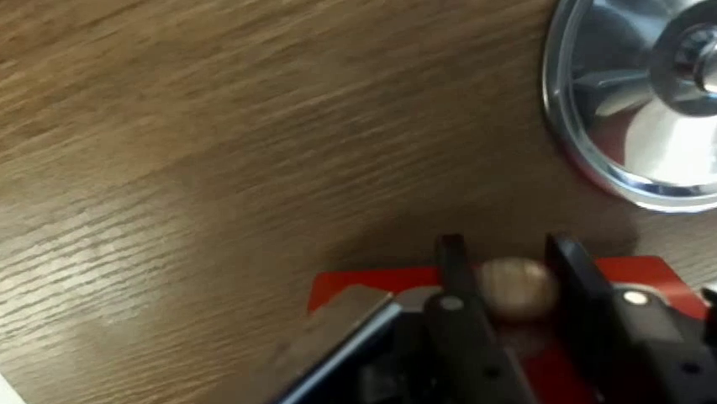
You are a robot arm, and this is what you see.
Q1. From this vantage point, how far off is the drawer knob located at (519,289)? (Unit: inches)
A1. 5.7in

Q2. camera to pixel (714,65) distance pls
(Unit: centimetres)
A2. 17.0cm

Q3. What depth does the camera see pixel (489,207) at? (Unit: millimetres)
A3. 199mm

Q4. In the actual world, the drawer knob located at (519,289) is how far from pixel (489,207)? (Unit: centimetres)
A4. 5.8cm

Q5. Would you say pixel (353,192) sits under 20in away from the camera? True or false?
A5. true

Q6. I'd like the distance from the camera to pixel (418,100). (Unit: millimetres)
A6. 186mm

